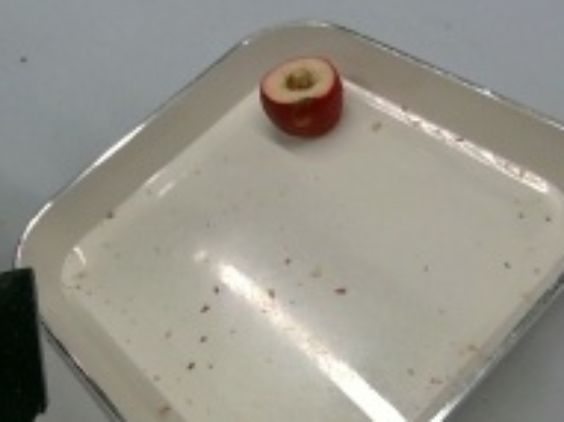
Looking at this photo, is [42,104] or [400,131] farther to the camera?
[42,104]

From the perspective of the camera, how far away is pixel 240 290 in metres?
0.204

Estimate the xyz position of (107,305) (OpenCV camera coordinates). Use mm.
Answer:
(-59, 32, 214)

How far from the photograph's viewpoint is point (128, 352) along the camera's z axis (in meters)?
0.201

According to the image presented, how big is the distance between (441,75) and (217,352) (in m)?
0.117

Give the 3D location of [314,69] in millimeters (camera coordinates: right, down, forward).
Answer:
(11, -50, 233)

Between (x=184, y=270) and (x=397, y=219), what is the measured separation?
0.236ft

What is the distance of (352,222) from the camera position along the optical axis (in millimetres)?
210

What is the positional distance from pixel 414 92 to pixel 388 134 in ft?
0.056

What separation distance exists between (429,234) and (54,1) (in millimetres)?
254

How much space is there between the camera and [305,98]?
0.222m

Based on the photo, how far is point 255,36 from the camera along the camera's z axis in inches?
10.03

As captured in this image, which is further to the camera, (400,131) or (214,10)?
(214,10)

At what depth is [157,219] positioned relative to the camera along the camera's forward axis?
0.232m

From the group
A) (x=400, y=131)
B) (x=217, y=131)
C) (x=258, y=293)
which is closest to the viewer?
(x=258, y=293)

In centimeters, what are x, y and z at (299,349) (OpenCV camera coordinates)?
(0.5, 4.1, 18.7)

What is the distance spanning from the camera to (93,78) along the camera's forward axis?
0.298 m

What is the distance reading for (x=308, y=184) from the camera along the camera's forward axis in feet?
0.736

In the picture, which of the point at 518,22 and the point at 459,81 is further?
the point at 518,22

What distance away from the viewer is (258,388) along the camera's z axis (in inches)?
7.21

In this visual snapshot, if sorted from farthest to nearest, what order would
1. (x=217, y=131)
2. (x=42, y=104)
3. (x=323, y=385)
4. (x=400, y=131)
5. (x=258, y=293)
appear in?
(x=42, y=104) > (x=217, y=131) > (x=400, y=131) > (x=258, y=293) > (x=323, y=385)

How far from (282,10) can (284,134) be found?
0.080 m

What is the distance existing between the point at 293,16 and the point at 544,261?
6.29 inches
